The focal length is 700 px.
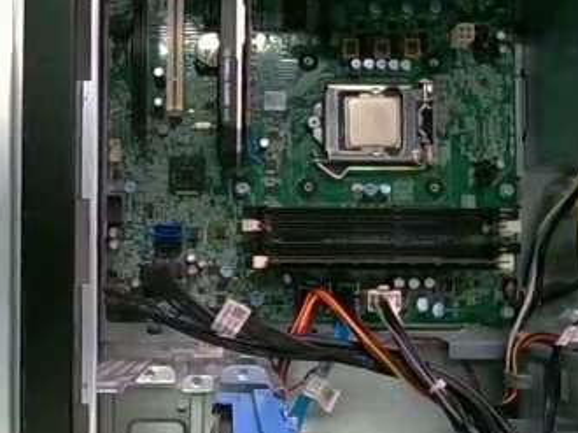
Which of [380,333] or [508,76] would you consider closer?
[380,333]

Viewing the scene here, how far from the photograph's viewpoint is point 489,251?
415 mm

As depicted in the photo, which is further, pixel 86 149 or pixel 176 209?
pixel 176 209

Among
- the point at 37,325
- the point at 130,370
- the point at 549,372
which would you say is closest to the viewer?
the point at 37,325

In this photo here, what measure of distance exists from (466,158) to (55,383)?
283 mm

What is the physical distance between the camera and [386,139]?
0.42 meters

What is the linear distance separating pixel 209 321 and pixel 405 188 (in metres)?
0.15

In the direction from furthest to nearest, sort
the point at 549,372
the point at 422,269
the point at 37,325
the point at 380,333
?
1. the point at 422,269
2. the point at 380,333
3. the point at 549,372
4. the point at 37,325

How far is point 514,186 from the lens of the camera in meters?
0.43

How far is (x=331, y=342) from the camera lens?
359mm

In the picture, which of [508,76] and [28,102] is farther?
[508,76]

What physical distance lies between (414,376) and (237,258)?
120 mm

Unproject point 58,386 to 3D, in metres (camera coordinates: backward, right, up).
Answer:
(-0.239, -0.083, -0.061)

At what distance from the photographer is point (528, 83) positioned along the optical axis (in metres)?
0.44

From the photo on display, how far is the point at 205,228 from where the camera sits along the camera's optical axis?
406 millimetres

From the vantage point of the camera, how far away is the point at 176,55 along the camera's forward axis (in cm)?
41.0

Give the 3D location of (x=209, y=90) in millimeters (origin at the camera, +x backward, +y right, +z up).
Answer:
(-416, -48, 74)

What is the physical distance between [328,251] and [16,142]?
202mm

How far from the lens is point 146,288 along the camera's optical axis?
0.38 m

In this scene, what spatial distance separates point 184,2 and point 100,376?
23.4cm

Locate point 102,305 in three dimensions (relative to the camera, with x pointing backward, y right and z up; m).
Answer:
(-0.390, -0.107, -0.051)

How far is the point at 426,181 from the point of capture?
0.42m

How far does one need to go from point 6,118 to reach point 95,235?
0.21m
